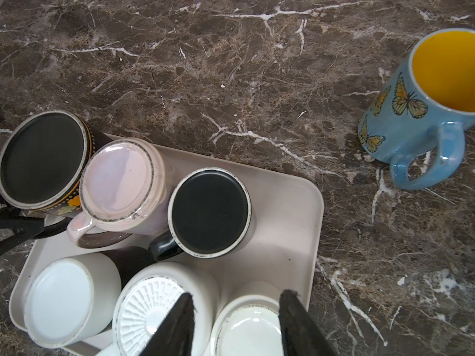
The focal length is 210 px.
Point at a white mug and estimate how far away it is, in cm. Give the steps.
Position in the image: (73, 295)
Edges: (58, 260), (85, 338)
Size in the image = √((85 - 58)² + (338 - 260)²) = 83 px
True size ≈ 6.9 cm
Depth = focal length · true size / size in the image = 210 · 6.9 / 83 = 17.5 cm
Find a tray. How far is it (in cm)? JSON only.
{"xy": [277, 258], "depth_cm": 26.3}
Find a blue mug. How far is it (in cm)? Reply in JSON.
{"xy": [453, 81], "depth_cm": 22.1}
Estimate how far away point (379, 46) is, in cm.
32.9
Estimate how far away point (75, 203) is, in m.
0.214
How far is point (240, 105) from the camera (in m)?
0.331
